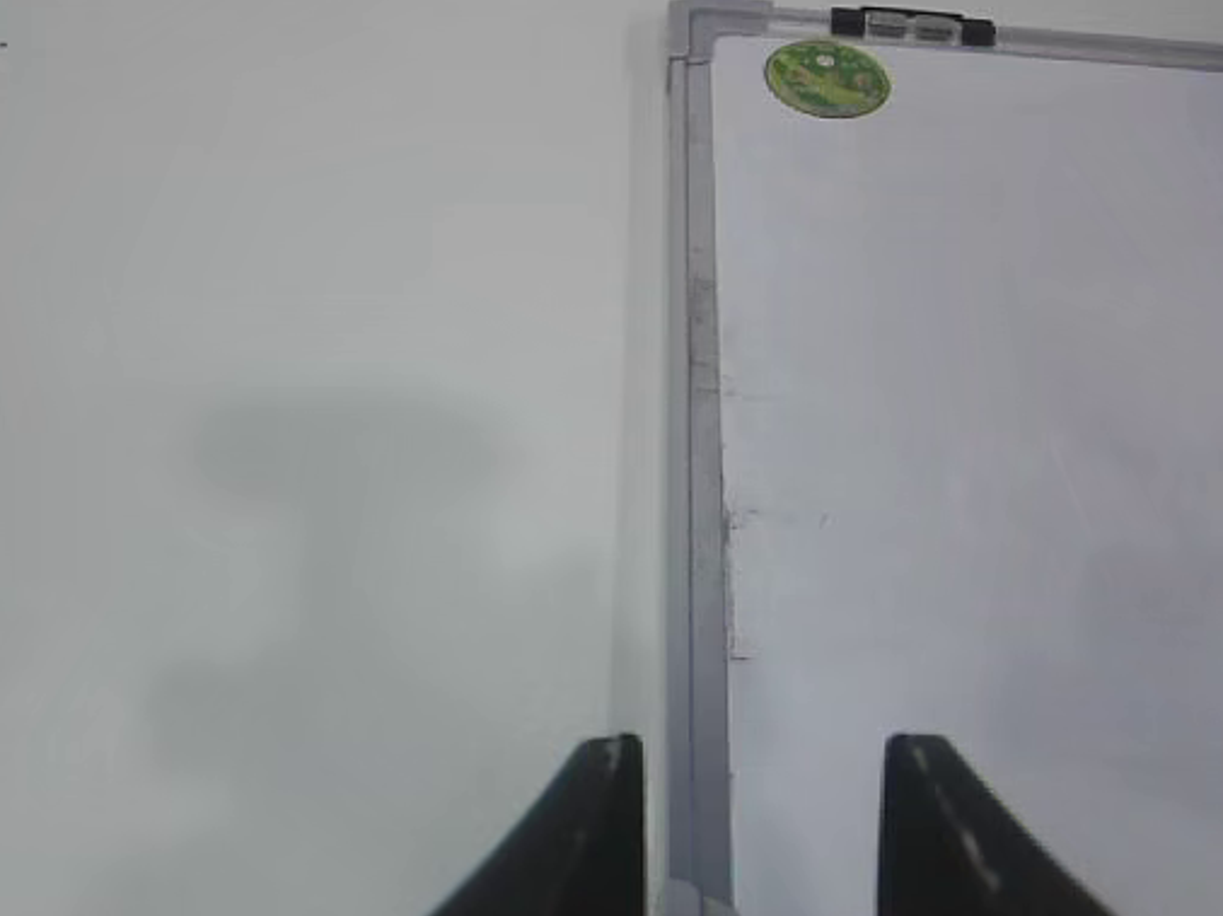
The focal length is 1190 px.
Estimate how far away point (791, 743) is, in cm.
30.5
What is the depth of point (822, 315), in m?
0.401
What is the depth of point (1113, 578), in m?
0.351
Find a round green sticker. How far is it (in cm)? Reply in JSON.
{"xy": [827, 73], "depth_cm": 47.9}
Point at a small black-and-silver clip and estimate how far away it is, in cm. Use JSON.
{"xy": [912, 25], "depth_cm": 50.4}
